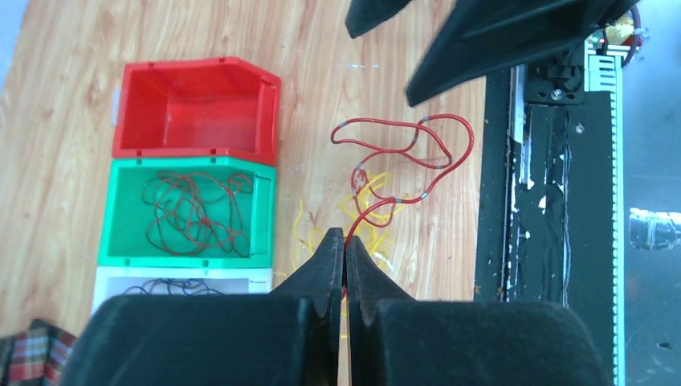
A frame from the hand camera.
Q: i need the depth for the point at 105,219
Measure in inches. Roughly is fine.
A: The camera is 15 in from the point at 105,219.
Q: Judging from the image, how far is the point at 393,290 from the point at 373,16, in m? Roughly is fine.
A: 0.17 m or so.
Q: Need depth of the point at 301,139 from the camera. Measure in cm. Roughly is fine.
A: It's roughly 46 cm from the lens.
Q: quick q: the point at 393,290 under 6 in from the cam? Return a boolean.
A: true
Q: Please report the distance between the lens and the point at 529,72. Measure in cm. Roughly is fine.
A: Around 45 cm.
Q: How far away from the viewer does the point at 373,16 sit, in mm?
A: 199 mm from the camera.
